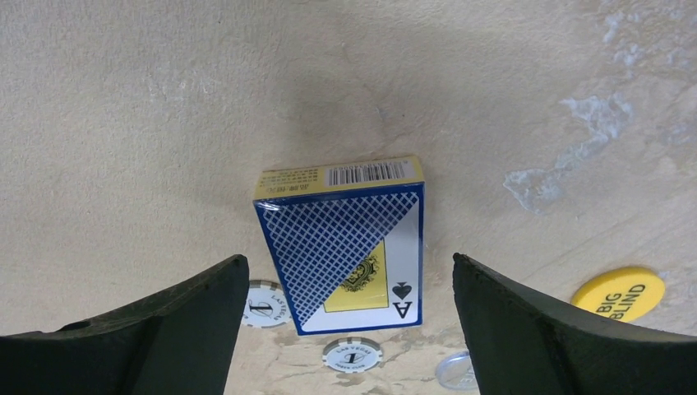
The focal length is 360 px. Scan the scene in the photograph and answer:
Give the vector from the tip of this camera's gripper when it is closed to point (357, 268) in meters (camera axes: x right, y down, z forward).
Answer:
(0.003, 0.002, 0.006)

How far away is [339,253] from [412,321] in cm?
6.0

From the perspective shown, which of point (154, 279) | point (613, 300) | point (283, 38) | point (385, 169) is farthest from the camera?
point (613, 300)

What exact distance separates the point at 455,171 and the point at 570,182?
0.055 metres

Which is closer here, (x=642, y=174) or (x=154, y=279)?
(x=642, y=174)

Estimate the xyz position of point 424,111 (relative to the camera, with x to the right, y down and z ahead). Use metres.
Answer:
(0.027, -0.035, 0.136)

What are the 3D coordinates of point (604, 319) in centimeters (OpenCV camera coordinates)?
(5.7, 2.7, 8.0)

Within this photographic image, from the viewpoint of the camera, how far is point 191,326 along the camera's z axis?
94 millimetres

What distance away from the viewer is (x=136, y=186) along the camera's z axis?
0.151 meters

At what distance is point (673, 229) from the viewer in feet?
0.594

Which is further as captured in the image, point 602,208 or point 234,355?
point 234,355

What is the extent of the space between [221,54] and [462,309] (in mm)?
125

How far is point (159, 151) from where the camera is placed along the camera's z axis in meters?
0.141

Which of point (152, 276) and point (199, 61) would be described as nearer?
point (199, 61)

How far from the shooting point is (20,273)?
180 millimetres

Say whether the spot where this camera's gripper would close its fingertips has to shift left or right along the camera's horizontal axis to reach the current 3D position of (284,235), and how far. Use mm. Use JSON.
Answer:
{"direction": "left", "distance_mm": 26}

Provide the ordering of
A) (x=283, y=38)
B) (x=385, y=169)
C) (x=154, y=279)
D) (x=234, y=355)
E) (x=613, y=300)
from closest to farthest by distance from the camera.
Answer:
(x=283, y=38), (x=385, y=169), (x=154, y=279), (x=613, y=300), (x=234, y=355)

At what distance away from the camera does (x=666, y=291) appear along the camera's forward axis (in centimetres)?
21.3

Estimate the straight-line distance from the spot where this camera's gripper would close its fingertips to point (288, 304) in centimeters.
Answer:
4.0

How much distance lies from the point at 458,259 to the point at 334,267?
0.169ft

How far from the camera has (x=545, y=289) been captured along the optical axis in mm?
206

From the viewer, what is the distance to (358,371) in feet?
0.816

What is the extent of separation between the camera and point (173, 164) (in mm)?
145

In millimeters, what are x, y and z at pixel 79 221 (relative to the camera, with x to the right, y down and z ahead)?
(-126, 9, 161)

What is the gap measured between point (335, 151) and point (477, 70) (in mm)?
61

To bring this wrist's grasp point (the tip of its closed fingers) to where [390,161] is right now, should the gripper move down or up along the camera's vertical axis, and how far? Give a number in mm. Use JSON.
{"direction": "up", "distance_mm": 43}

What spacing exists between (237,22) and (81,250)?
0.137 metres
